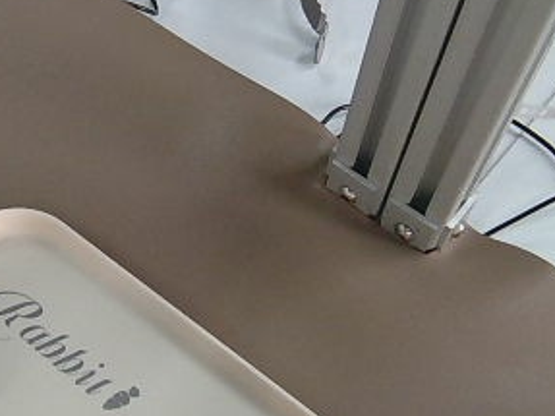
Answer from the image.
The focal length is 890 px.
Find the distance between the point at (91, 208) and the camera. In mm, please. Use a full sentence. The distance from the camera to the point at (91, 208) is 443 mm.
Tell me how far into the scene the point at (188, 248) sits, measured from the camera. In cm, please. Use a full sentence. The distance between the lens and the point at (188, 248) is 43.7 cm.
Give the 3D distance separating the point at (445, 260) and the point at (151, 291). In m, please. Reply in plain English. Straight-line distance, the point at (445, 260) to the point at (151, 291): 0.143 m.
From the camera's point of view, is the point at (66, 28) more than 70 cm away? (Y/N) N.
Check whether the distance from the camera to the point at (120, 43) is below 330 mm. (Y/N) N.
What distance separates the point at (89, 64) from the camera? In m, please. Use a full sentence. In this image, the depth of the point at (89, 64) is roughly 0.494 m.
